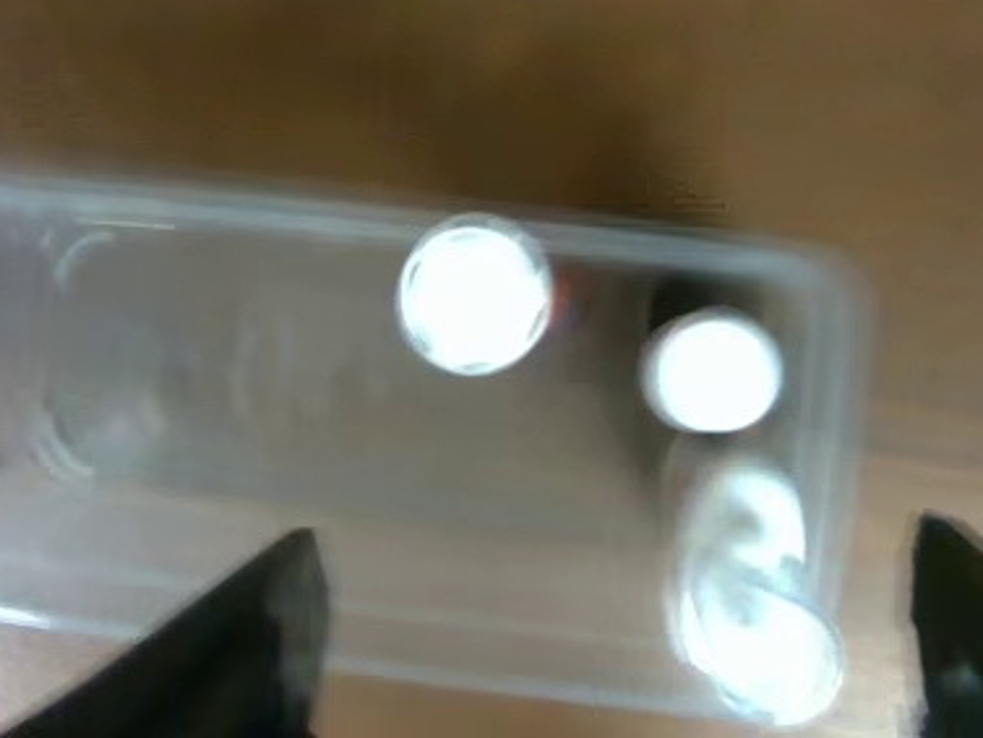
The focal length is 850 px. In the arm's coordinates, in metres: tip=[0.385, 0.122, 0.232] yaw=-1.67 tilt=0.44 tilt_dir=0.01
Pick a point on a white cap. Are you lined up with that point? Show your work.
White cap: pixel (710, 374)
Spot straight below the gripper: (619, 360)
Offset right in the image ~ 0.025 m
Offset up in the image ~ 0.009 m
Image right, in the arm's axes = (cos(yaw), sin(yaw)) = (cos(-1.67), sin(-1.67)) = (-0.099, -0.995)
Image up, in the arm's axes = (-sin(yaw), cos(yaw)) = (0.995, -0.099)
Move = offset right * image right + offset up * image up = 0.025 * (-0.099, -0.995) + 0.009 * (0.995, -0.099) = (0.006, -0.026) m
Target = tip + move = (0.385, 0.122) + (0.006, -0.026) = (0.391, 0.096) m
Distance to move = sqrt(0.006**2 + (-0.026)**2) = 0.027 m
Lined up (within 0.02 m)? 0.027 >= 0.02, so no
